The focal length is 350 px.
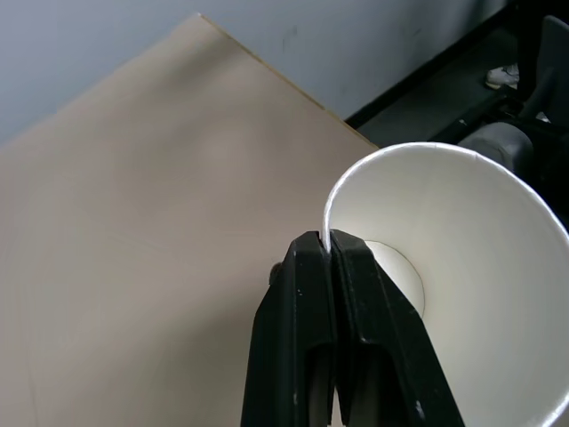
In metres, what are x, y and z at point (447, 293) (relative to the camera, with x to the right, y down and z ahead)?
(0.061, 0.029, 0.130)

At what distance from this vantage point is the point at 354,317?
61 millimetres

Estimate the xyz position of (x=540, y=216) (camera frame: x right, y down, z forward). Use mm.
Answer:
(65, 0, 88)

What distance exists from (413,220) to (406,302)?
70mm

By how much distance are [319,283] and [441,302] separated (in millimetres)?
87

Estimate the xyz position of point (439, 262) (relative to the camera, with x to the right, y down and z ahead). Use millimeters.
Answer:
(59, 18, 132)

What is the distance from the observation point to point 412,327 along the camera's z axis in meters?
0.060

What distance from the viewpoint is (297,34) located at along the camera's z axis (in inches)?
32.81

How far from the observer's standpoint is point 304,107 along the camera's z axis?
0.381 meters

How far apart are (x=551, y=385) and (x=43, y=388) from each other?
1.264 ft

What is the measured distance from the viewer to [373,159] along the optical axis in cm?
9.5

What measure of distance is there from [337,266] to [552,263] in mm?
58

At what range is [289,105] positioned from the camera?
38.8 centimetres

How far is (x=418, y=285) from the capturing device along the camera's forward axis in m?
0.144

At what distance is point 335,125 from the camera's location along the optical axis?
1.178 ft

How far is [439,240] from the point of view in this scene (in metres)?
0.126
